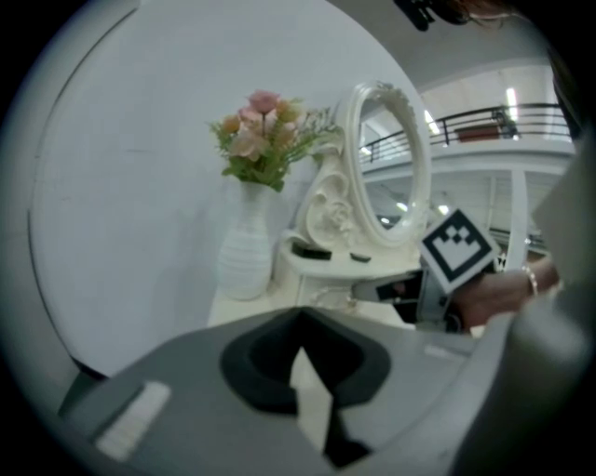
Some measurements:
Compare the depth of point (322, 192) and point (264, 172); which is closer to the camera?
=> Point (264, 172).
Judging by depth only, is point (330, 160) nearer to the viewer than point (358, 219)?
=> Yep.
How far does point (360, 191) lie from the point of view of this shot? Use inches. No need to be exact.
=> 13 in.
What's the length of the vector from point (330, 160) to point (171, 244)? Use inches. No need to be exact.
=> 16 in.
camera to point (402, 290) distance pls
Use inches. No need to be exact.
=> 5 in.
